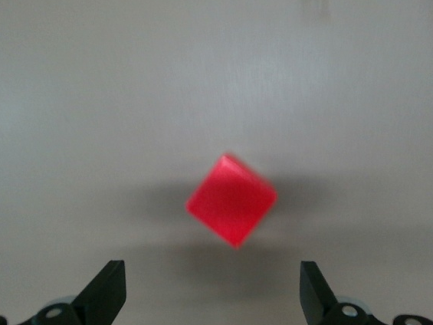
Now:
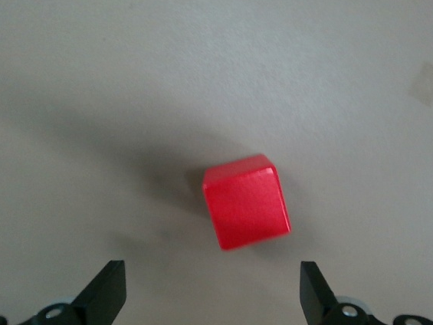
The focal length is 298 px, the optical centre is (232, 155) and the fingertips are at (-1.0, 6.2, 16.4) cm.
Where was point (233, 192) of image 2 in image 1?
[209, 196]
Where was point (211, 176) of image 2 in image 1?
[191, 195]
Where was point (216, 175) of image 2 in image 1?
[194, 192]
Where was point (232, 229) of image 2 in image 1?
[228, 225]
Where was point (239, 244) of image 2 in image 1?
[245, 233]
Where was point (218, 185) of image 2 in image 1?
[195, 197]
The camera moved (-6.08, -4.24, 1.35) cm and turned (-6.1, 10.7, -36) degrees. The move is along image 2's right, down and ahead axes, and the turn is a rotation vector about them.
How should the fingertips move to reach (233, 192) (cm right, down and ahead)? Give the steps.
Match in image 1: (209, 196)
Lens distortion: small
Without the rotation = (209, 196) rotated by (6.1, -10.7, 36) degrees = (145, 128)
Disparity in x = 145 - 233 = -88 px
Pixels from centre = 145 - 232 = -87 px
Depth = (focal length * move right - pixels from centre * move ahead) / disparity = (298 * (-6.08) - (-87) * 1.35) / (-88) = (-1811.84 - (-117.45)) / (-88) = -1694.39 / (-88) = 19.3 cm
Right of the camera = (x - centre x) * depth / focal length = (233 - 232) * 19.3 / 298 = 0.1 cm
Down from the camera = (y - centre y) * depth / focal length = (192 - 155) * 19.3 / 298 = 2.4 cm
Offset = (right, down, depth) - fingertips = (0.1, 2.4, 19.3) - (-1.0, 6.2, 16.4) = (1.1, -3.8, 2.9) cm
Between the fingers? no
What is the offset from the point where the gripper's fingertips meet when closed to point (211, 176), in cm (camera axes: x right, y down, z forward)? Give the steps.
Match in image 1: (191, 195)
Lens distortion: small
Without the rotation = (191, 195) rotated by (6.1, -10.7, 36) degrees = (129, 116)
Disparity in x = 129 - 211 = -82 px
Pixels from centre = 129 - 232 = -103 px
Depth = (focal length * move right - pixels from centre * move ahead) / disparity = (298 * (-6.08) - (-103) * 1.35) / (-82) = (-1811.84 - (-139.05)) / (-82) = -1672.79 / (-82) = 20.4 cm
Right of the camera = (x - centre x) * depth / focal length = (211 - 232) * 20.4 / 298 = -1.4 cm
Down from the camera = (y - centre y) * depth / focal length = (176 - 155) * 20.4 / 298 = 1.4 cm
Offset = (right, down, depth) - fingertips = (-1.4, 1.4, 20.4) - (-1.0, 6.2, 16.4) = (-0.4, -4.8, 4.0) cm
Between the fingers? no
